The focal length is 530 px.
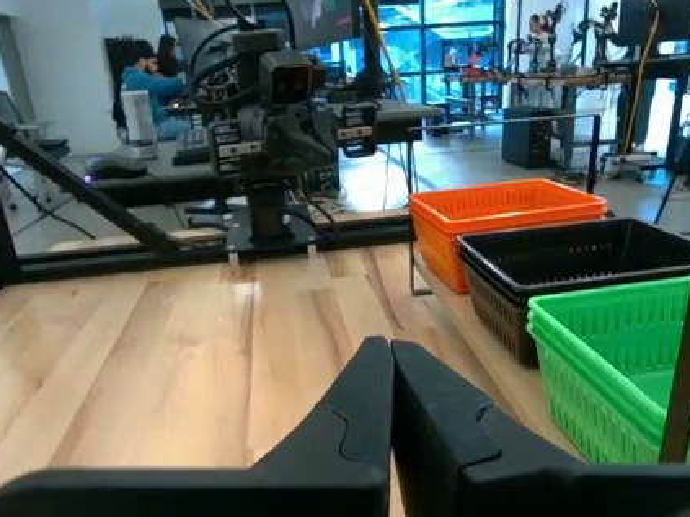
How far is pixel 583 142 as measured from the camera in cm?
435.4

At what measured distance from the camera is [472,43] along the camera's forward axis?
15.041 ft

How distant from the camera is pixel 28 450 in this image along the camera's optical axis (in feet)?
1.23

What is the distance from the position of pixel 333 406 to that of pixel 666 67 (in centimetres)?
470.9

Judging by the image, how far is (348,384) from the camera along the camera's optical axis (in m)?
0.08

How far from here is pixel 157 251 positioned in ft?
2.41

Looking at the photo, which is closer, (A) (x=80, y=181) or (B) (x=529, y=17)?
(A) (x=80, y=181)

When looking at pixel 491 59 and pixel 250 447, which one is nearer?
pixel 250 447

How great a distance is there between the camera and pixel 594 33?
4.06m

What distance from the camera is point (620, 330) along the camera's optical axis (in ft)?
0.98

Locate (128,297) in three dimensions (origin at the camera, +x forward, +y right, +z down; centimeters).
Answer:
(63.4, -26.2, 4.7)

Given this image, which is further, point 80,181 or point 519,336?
point 80,181

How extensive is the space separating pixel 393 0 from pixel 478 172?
1638 millimetres

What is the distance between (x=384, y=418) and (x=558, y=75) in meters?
4.65

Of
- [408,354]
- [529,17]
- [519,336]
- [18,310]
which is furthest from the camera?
[529,17]

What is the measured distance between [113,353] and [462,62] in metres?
4.66

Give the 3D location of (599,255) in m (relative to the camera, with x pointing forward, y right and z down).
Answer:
(0.428, 0.206, -0.002)

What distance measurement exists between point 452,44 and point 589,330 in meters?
4.75

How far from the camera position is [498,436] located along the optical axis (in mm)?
65

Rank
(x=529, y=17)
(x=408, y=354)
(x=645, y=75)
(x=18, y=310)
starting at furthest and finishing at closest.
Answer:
1. (x=529, y=17)
2. (x=645, y=75)
3. (x=18, y=310)
4. (x=408, y=354)

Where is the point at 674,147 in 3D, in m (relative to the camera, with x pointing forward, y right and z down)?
(4.057, 2.531, -0.851)

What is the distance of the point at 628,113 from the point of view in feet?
13.47

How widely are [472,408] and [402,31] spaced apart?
4869mm
